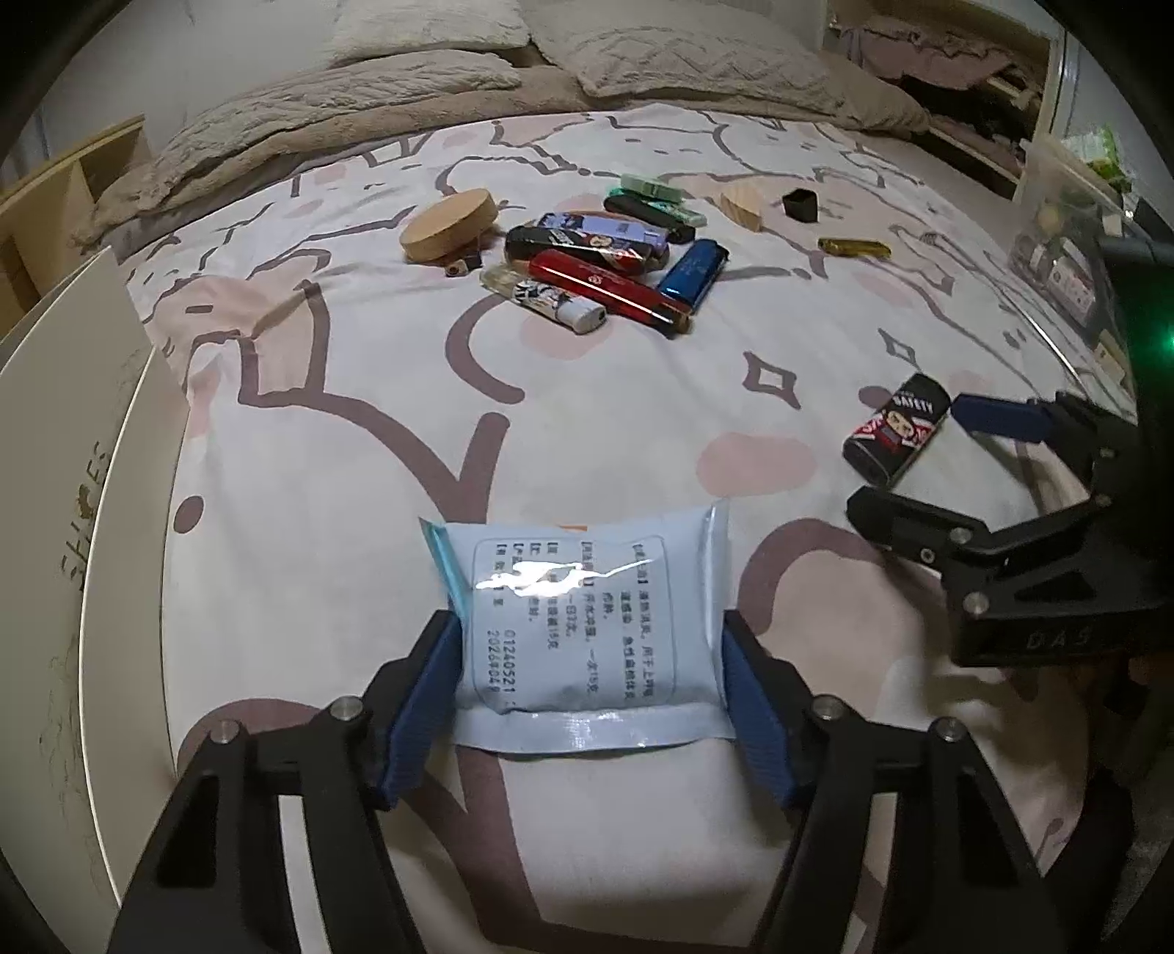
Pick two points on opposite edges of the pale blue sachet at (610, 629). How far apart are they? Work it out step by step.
Real size ≈ 6.6 cm
Opposite edges: (461, 639), (723, 622)
Apparent size = sqrt((723 - 461)^2 + (639 - 622)^2) = 263 px
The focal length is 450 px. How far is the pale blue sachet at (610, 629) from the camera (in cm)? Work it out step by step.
Depth = focal length * real size / apparent size = 450 * 6.6 / 263 = 11.3 cm
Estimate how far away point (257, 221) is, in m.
0.33
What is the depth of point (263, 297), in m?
0.24
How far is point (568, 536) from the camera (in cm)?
12.0
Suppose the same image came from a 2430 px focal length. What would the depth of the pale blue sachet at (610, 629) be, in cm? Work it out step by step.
Depth = focal length * real size / apparent size = 2430 * 6.6 / 263 = 61.0 cm
